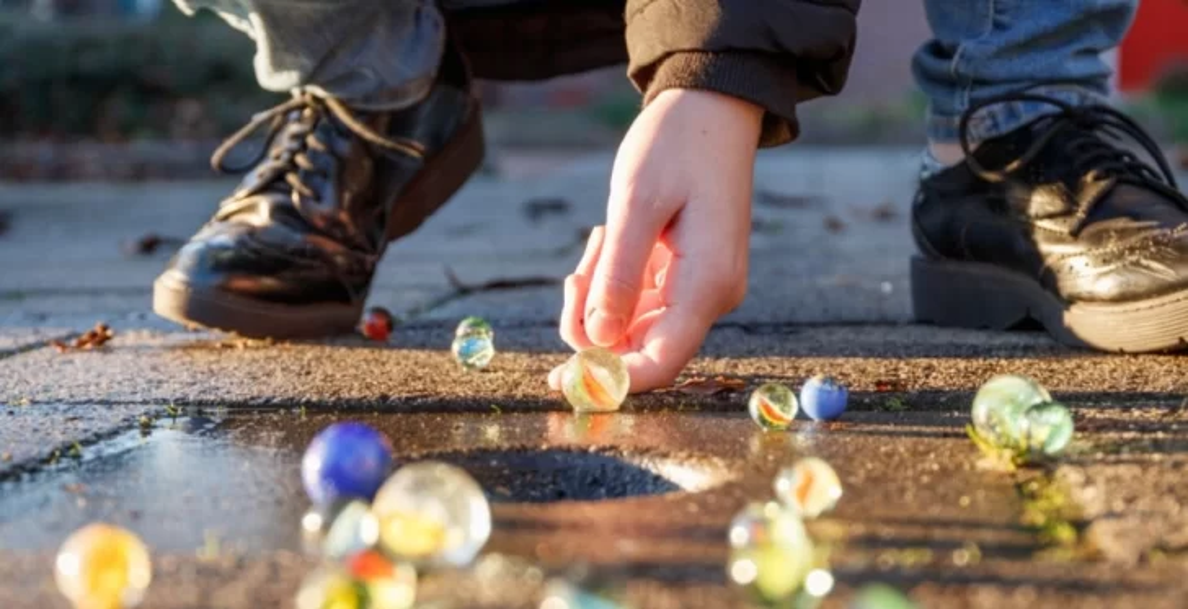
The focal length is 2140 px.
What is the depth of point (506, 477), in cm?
68.0
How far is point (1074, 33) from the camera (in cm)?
90.1
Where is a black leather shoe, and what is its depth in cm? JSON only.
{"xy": [320, 209], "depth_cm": 91.1}
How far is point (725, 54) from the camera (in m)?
0.74
